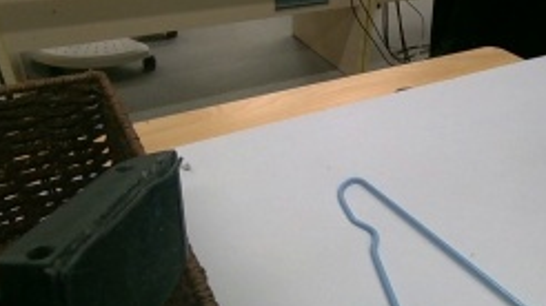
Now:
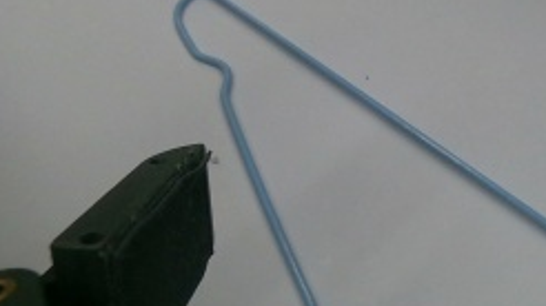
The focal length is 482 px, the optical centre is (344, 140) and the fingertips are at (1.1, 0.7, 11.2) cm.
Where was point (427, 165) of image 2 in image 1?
out of view
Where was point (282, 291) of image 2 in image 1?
out of view
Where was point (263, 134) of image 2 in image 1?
[400, 279]
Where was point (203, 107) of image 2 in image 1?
[357, 255]
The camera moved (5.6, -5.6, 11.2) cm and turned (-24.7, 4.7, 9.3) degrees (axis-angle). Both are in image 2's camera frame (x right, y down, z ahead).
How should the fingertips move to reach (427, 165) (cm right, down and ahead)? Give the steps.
In image 1: out of view, so can't triangulate
Depth by eye ≈ 23.9 cm
Right of the camera = (x - centre x) × depth / focal length = (427 - 344) × 23.9 / 482 = 4.1 cm
Down from the camera = (y - centre y) × depth / focal length = (165 - 140) × 23.9 / 482 = 1.2 cm
From the fingertips = (right, down, depth) - fingertips = (4.1, 1.2, 23.9) - (1.1, 0.7, 11.2) = (3.0, 0.5, 12.7) cm
Would the fingertips close on that exact spot? no
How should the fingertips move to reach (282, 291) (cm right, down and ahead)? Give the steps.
In image 1: out of view, so can't triangulate
Depth by eye ≈ 20.5 cm
Right of the camera = (x - centre x) × depth / focal length = (282 - 344) × 20.5 / 482 = -2.6 cm
Down from the camera = (y - centre y) × depth / focal length = (291 - 140) × 20.5 / 482 = 6.4 cm
From the fingertips = (right, down, depth) - fingertips = (-2.6, 6.4, 20.5) - (1.1, 0.7, 11.2) = (-3.7, 5.7, 9.3) cm
Would the fingertips close on that exact spot? no
